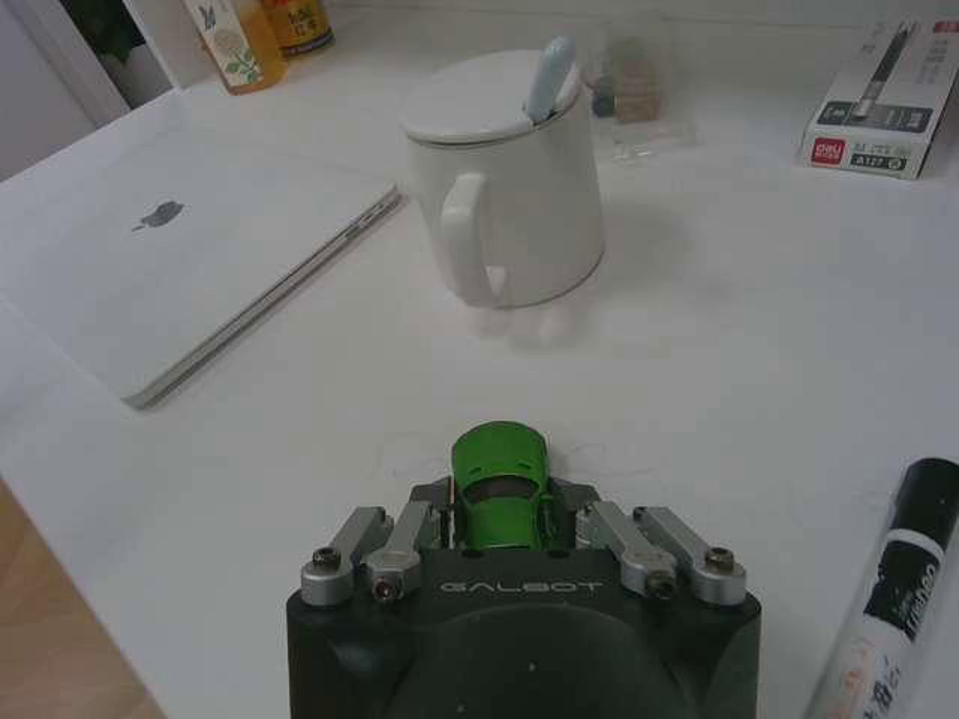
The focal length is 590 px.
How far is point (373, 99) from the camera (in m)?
0.514
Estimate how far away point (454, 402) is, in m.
0.267
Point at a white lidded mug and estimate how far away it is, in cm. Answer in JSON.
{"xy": [502, 180], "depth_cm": 24.6}
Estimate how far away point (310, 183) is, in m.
0.409
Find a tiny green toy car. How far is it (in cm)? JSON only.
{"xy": [502, 486], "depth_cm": 20.2}
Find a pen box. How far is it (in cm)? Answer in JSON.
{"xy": [887, 101], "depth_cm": 31.2}
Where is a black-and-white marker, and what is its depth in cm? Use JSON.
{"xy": [898, 586], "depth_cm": 16.8}
